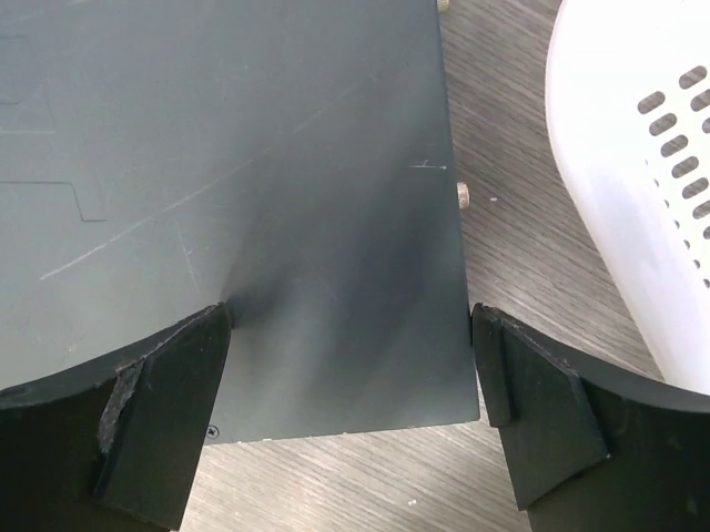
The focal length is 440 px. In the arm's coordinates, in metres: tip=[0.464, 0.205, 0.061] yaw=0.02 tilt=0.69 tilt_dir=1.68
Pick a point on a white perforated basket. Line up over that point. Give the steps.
White perforated basket: pixel (627, 96)
Going straight down, the gripper lands at: (348, 317)
Offset right in the image: about 0.104 m
Offset up in the image: about 0.078 m
Image right, in the arm's axes = (cos(yaw), sin(yaw)) = (cos(0.02), sin(0.02)) = (1.000, 0.020)
Image up, in the arm's axes = (-sin(yaw), cos(yaw)) = (-0.020, 1.000)
Move = offset right * image right + offset up * image up = 0.104 * (1.000, 0.020) + 0.078 * (-0.020, 1.000) = (0.102, 0.080) m
New position = tip + move = (0.464, 0.205) + (0.102, 0.080) = (0.566, 0.285) m
Distance to move = sqrt(0.102^2 + 0.080^2) = 0.130 m
Already lined up (within 0.02 m)? 0.130 >= 0.02, so no
